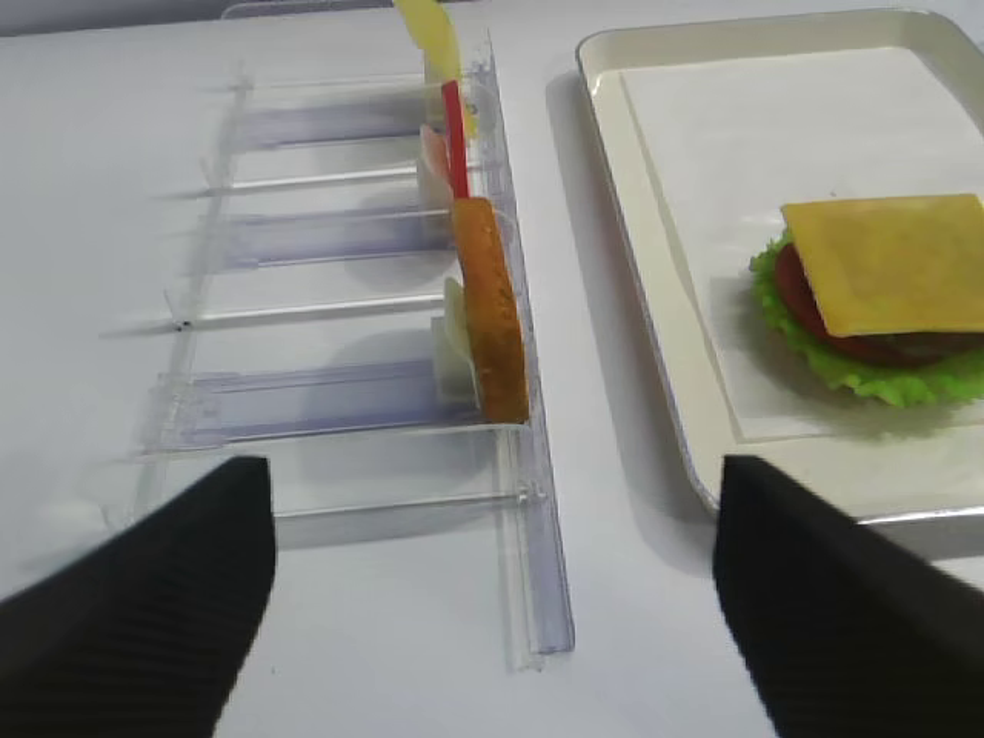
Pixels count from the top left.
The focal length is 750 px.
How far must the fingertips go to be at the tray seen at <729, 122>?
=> Around 422 mm
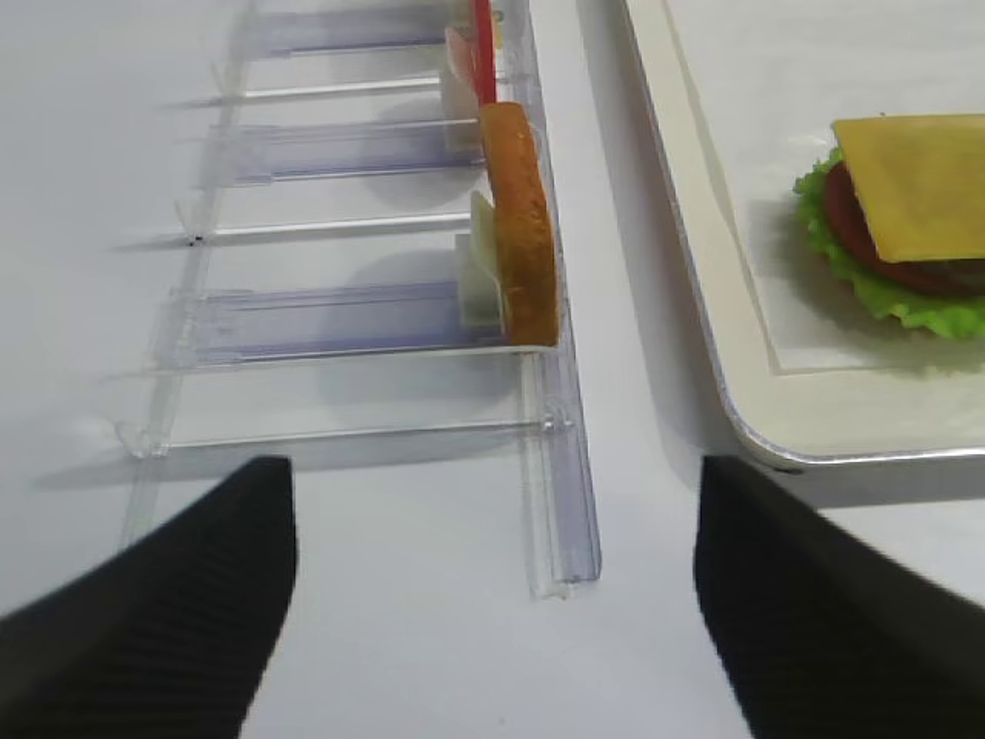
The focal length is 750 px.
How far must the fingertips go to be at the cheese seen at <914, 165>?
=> Around 282 mm
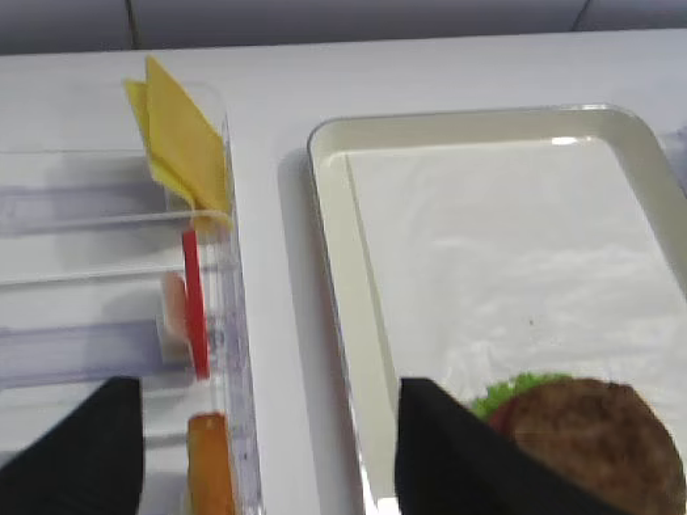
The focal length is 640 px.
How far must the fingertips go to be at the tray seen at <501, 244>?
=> Around 361 mm
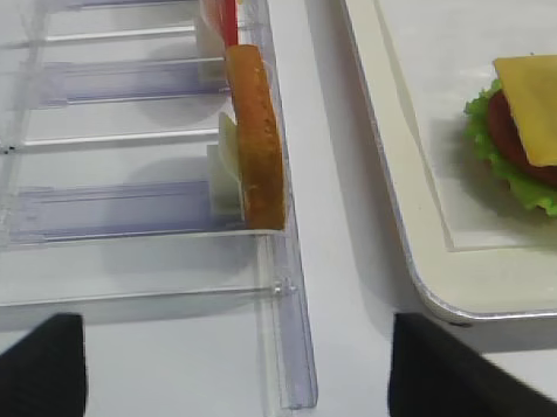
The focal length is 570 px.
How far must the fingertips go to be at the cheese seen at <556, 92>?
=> Around 282 mm
